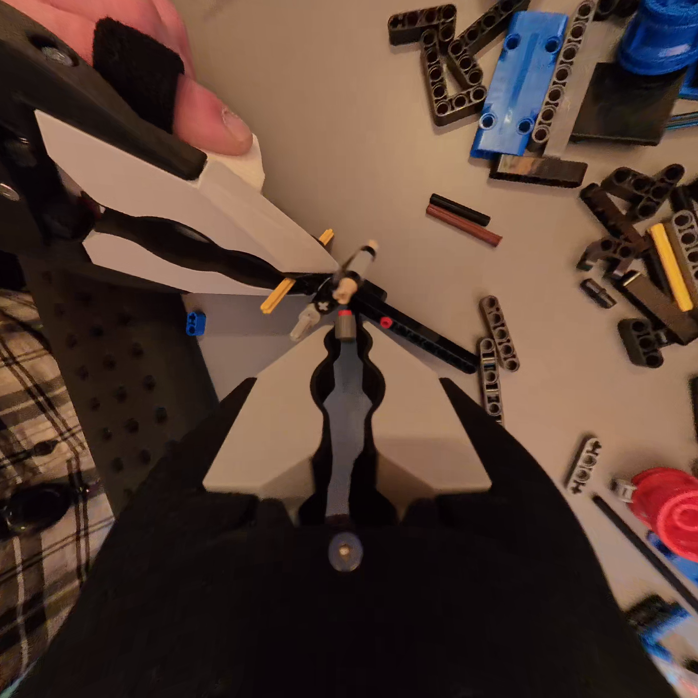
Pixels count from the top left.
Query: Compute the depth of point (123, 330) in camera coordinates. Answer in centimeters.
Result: 18.1 cm.
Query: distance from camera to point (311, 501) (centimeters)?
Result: 18.2 cm.
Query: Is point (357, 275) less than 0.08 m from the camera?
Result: No.
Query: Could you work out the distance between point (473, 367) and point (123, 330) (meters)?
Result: 0.206 m.
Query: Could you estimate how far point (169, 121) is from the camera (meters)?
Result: 0.097 m.
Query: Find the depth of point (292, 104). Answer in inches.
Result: 6.4 in.
